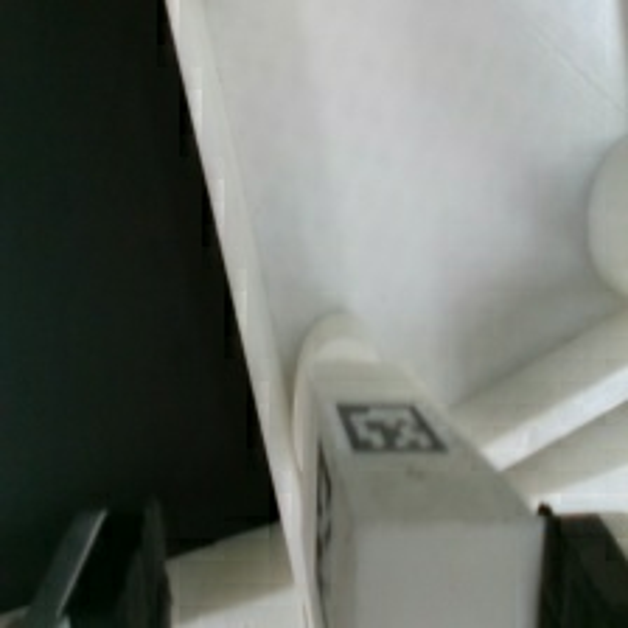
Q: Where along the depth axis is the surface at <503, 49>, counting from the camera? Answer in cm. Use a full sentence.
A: From where the picture was taken, the surface at <503, 49> is about 16.0 centimetres away.
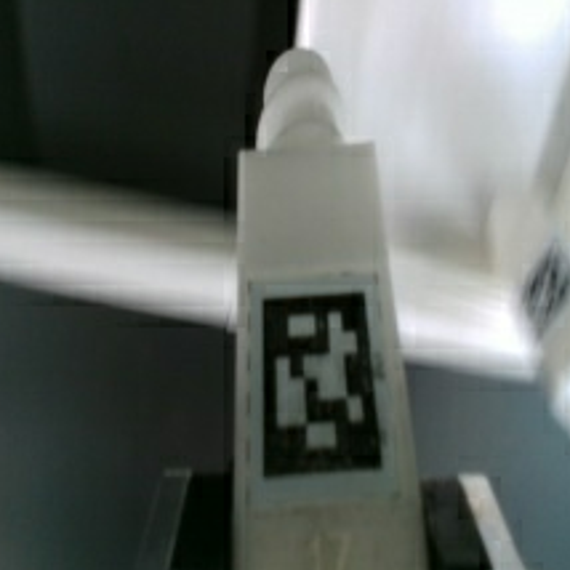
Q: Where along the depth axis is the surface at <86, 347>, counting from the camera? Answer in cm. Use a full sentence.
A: From where the picture was taken, the surface at <86, 347> is about 29.3 centimetres away.
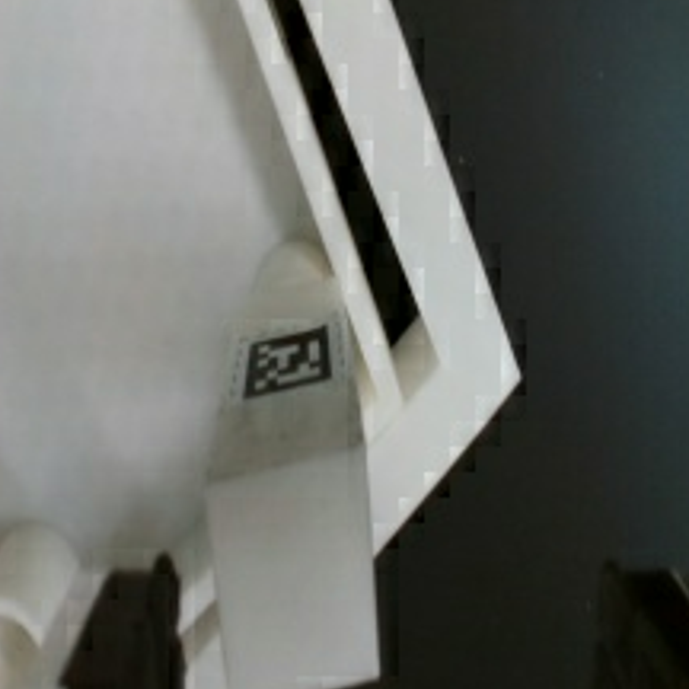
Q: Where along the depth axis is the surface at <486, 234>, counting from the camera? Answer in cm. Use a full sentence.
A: From where the picture was taken, the surface at <486, 234> is about 18.2 centimetres away.
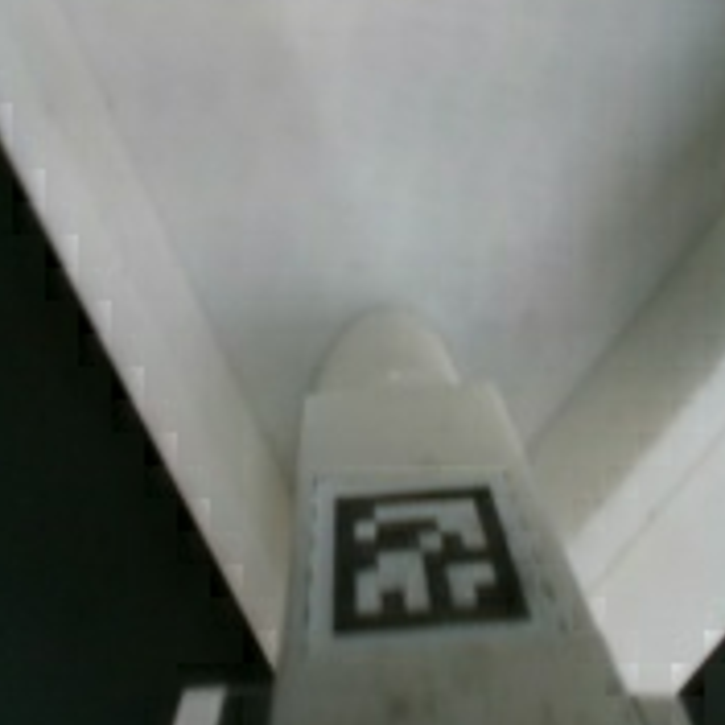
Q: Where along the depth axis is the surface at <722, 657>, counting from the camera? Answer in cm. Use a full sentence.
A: From where the picture was taken, the surface at <722, 657> is about 14.9 centimetres away.
